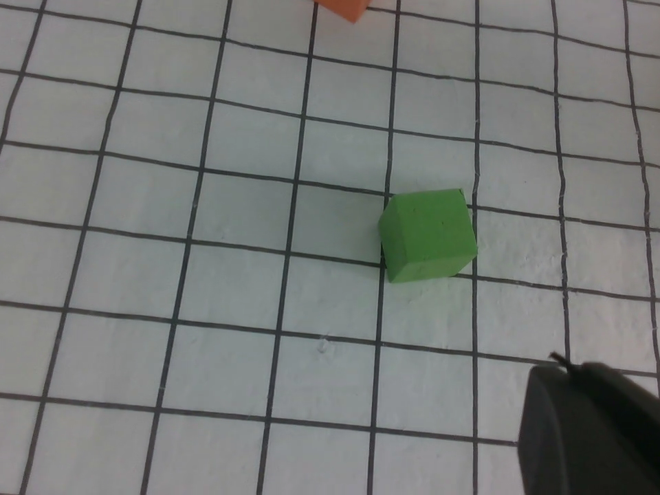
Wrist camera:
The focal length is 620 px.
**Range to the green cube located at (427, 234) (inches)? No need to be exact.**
About 11 in.

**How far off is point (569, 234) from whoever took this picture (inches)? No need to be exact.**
About 13 in.

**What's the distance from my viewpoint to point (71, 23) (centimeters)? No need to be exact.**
33 cm from the camera.

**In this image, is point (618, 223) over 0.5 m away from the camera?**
No.

